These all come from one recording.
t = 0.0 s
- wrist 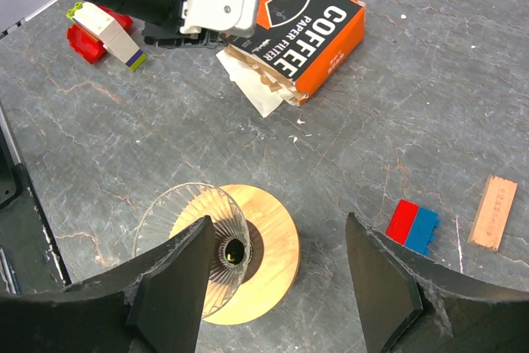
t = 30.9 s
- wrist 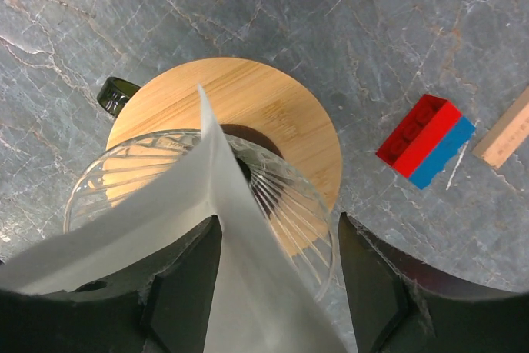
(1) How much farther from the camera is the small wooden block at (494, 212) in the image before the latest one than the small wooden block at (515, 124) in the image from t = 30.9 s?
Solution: 4.6 centimetres
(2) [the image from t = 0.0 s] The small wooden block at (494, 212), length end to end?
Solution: 7.4 centimetres
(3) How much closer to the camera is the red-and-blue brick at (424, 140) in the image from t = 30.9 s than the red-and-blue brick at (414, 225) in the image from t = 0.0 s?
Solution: 7.0 centimetres
